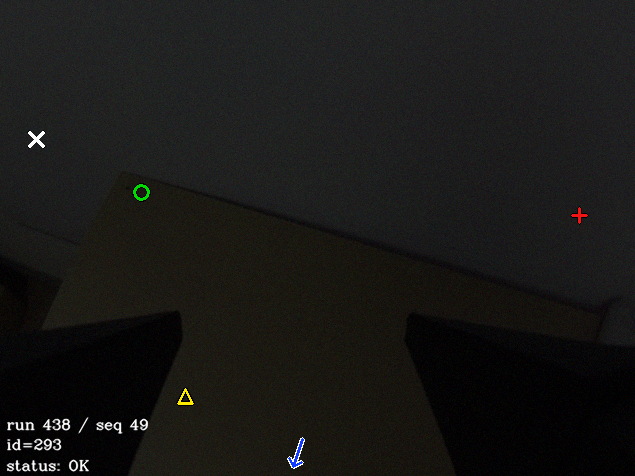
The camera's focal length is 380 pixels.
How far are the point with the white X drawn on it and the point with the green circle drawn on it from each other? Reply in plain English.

214 millimetres or so.

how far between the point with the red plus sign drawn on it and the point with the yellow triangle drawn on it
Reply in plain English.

Around 582 millimetres.

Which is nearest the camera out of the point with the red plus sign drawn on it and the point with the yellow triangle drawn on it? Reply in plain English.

The nearer one is the point with the yellow triangle drawn on it.

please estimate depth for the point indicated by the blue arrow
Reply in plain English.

377 millimetres, roughly.

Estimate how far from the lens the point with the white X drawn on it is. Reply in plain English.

Around 464 millimetres.

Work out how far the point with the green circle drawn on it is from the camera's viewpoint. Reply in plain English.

Close to 502 millimetres.

